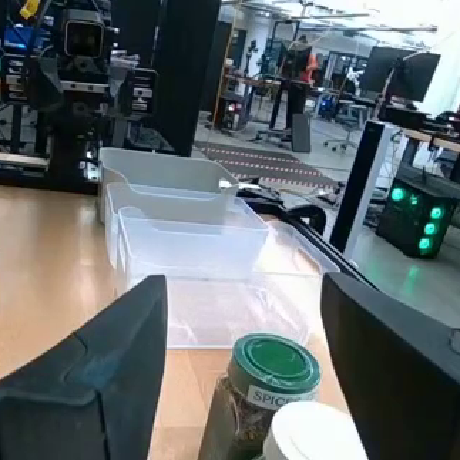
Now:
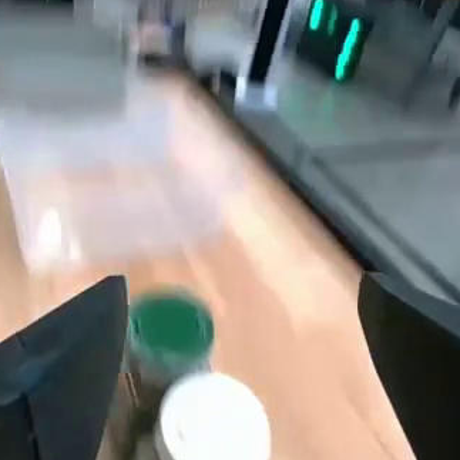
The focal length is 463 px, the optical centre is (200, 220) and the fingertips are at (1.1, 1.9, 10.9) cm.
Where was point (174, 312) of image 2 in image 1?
[281, 351]
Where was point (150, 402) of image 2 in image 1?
[257, 432]
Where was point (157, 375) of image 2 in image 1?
[265, 401]
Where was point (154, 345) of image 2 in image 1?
[263, 371]
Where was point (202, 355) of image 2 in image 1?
[309, 391]
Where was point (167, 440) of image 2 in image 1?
[279, 444]
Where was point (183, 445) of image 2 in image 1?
[295, 450]
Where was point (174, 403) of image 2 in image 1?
[284, 418]
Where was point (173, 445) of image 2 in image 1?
[285, 448]
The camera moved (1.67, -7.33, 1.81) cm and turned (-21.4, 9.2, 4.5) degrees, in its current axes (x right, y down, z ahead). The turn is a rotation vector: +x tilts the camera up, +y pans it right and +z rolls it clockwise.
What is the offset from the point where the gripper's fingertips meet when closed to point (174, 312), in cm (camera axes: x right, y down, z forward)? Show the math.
Same point in image 1: (281, 351)
Lens distortion: small
Corrected for the turn = (281, 351) rotated by (21.4, -9.2, -4.5) degrees = (207, 170)
Parallax in y = 170 - 312 = -142 px
Pixels from centre = 170 - 220 = -50 px
Depth = (focal length × move down - pixels from centre × move ahead) / parallax = (463 × (-7.33) - (-50) × 1.81) / (-142) = (-3393.79 - (-90.5)) / (-142) = -3303.29 / (-142) = 23.3 cm
Right of the camera = (x - centre x) × depth / focal length = (174 - 200) × 23.3 / 463 = -1.3 cm
Down from the camera = (y - centre y) × depth / focal length = (312 - 220) × 23.3 / 463 = 4.6 cm
Offset = (right, down, depth) - fingertips = (-1.3, 4.6, 23.3) - (1.1, 1.9, 10.9) = (-2.4, 2.7, 12.4) cm
If I closed now, would that point be between the fingertips? no
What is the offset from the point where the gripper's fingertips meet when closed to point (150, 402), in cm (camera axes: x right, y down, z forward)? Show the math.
Same point in image 1: (257, 432)
Lens distortion: small
Corrected for the turn = (257, 432) rotated by (21.4, -9.2, -4.5) degrees = (188, 243)
Parallax in y = 243 - 402 = -159 px
Pixels from centre = 243 - 220 = 23 px
Depth = (focal length × move down - pixels from centre × move ahead) / parallax = (463 × (-7.33) - 23 × 1.81) / (-159) = (-3393.79 - 41.63) / (-159) = -3435.42 / (-159) = 21.6 cm
Right of the camera = (x - centre x) × depth / focal length = (150 - 200) × 21.6 / 463 = -2.3 cm
Down from the camera = (y - centre y) × depth / focal length = (402 - 220) × 21.6 / 463 = 8.5 cm
Offset = (right, down, depth) - fingertips = (-2.3, 8.5, 21.6) - (1.1, 1.9, 10.9) = (-3.4, 6.6, 10.7) cm
If I closed now, would that point be between the fingertips? no
